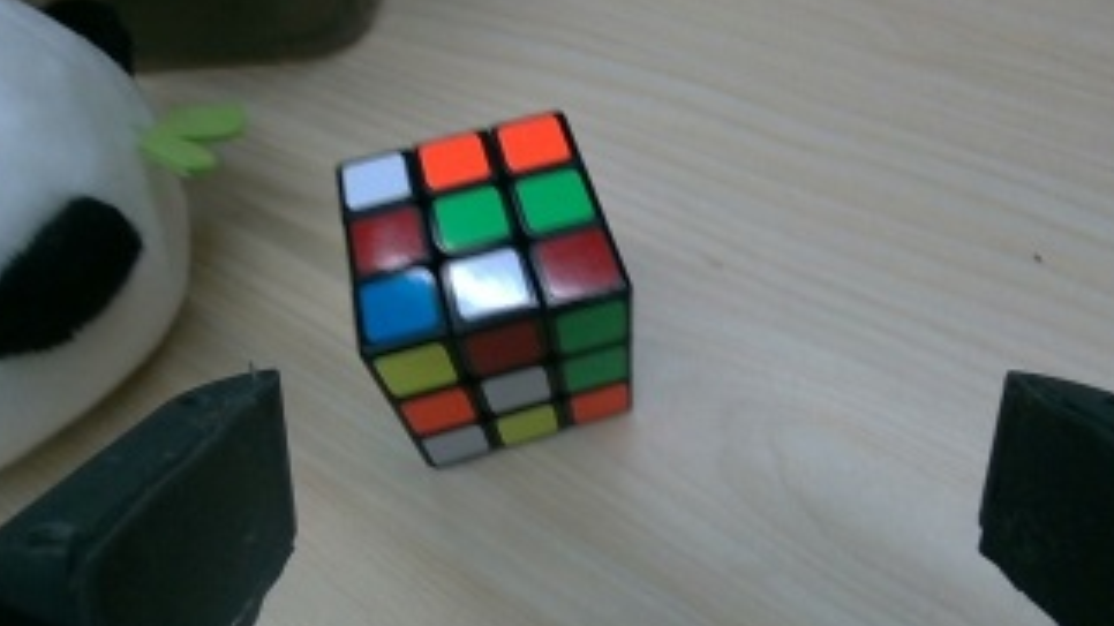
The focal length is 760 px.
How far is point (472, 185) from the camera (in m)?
0.167
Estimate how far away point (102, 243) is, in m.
0.168
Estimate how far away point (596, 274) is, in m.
0.153
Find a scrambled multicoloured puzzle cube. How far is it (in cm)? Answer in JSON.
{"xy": [486, 285], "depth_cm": 15.2}
